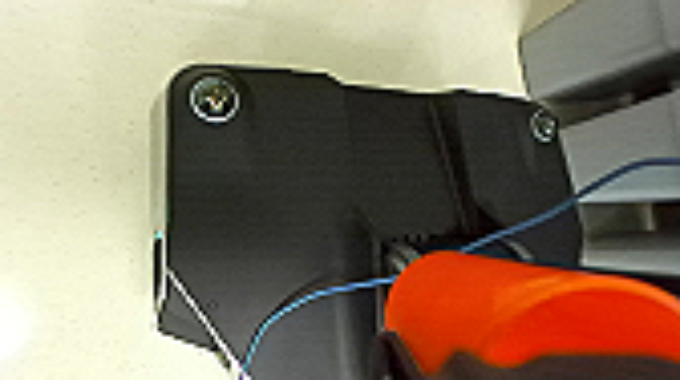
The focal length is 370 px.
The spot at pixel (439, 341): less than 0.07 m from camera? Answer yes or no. no
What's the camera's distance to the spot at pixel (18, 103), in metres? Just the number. 0.617
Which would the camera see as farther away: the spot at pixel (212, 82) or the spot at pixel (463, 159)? spot at pixel (463, 159)
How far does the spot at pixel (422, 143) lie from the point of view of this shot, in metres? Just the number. 0.588
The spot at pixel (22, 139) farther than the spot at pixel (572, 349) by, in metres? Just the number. 0.458
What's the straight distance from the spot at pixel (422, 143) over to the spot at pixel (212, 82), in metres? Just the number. 0.326
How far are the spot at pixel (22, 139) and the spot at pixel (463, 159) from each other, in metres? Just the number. 0.724
